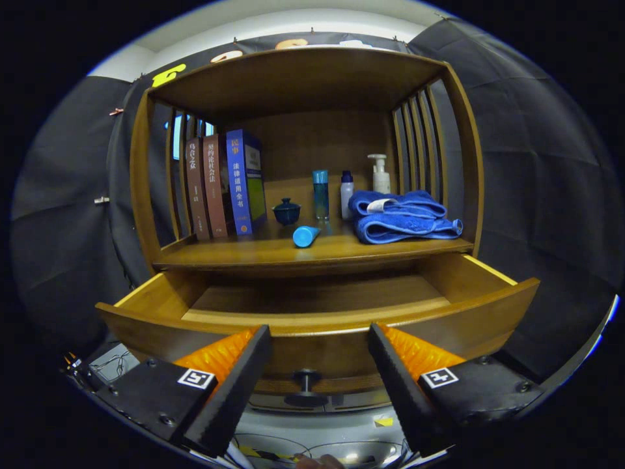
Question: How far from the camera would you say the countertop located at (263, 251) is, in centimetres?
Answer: around 33.7 cm

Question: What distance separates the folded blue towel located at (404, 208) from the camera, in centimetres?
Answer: around 32.9 cm

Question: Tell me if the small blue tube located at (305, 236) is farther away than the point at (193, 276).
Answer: no

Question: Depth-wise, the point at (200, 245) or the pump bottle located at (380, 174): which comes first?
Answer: the point at (200, 245)

